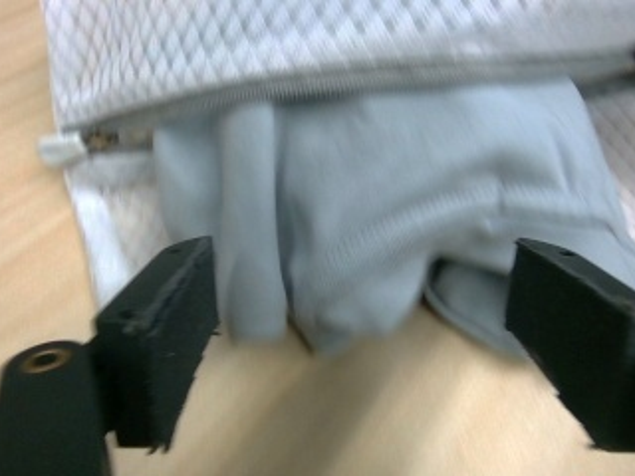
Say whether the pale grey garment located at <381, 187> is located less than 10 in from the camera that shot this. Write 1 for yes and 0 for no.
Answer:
1
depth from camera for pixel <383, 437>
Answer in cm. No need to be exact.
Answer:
I'd say 13 cm.
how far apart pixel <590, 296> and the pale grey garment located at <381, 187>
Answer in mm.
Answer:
62 mm or so.
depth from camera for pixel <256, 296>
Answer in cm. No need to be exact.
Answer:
Around 13 cm.
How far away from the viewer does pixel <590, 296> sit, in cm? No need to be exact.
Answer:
Roughly 7 cm.
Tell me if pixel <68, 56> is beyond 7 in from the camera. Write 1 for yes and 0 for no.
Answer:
0
